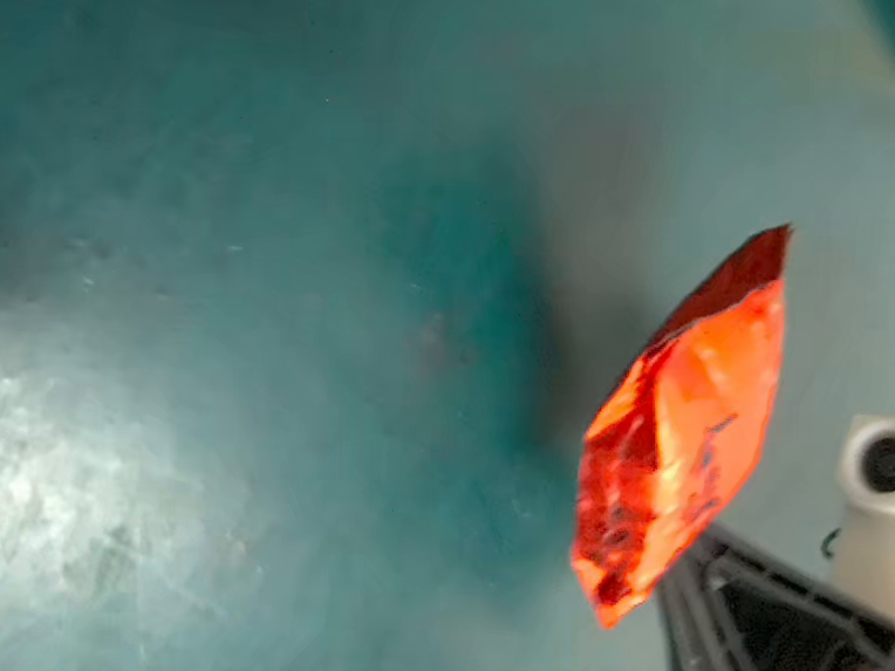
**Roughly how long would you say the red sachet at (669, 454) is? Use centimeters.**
8.5 centimeters

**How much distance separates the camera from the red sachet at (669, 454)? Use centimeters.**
18.3 centimeters

